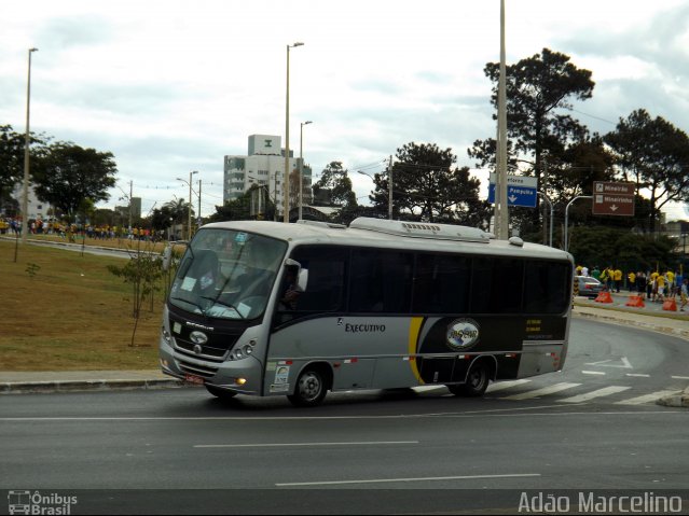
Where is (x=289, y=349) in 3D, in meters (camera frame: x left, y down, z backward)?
(0.91, 1.52, -15.77)

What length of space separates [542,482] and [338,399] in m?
8.54

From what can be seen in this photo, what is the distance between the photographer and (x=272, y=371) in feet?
50.8

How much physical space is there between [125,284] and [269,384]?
2900 centimetres

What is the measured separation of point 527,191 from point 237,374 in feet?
87.9

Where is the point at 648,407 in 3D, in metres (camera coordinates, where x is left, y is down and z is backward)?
(-6.02, 2.97, -18.82)

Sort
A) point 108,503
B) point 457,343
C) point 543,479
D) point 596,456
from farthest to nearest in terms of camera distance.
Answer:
1. point 457,343
2. point 596,456
3. point 543,479
4. point 108,503

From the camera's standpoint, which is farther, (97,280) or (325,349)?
(97,280)

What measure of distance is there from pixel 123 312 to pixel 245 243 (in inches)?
675

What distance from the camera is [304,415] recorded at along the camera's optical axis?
50.1ft

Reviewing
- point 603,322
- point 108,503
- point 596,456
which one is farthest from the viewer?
point 603,322

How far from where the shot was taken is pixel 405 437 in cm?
1323

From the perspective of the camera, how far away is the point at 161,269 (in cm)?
3331

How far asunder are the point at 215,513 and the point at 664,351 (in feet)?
85.0

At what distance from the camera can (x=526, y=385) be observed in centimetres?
2294

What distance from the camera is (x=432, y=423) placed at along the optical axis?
1510cm

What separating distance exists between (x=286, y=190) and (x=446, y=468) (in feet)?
106

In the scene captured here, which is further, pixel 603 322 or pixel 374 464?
pixel 603 322

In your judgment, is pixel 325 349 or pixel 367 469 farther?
pixel 325 349

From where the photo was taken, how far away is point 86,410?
14381 mm

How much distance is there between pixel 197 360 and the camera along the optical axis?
50.7 ft

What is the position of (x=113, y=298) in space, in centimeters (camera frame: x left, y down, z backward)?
(876, 156, -3606)

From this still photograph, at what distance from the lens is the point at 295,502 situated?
27.5ft
